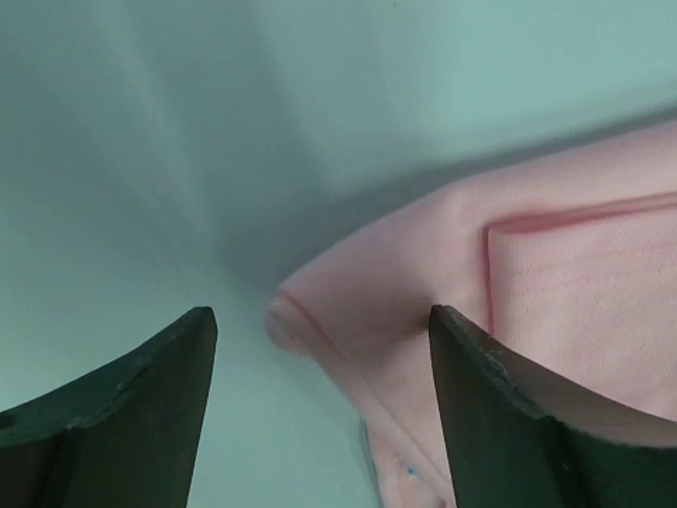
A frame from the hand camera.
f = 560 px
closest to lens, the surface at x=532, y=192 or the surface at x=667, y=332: the surface at x=532, y=192
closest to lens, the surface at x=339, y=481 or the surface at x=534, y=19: the surface at x=534, y=19
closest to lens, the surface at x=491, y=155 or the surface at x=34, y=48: the surface at x=34, y=48
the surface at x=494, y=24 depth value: 128 millimeters
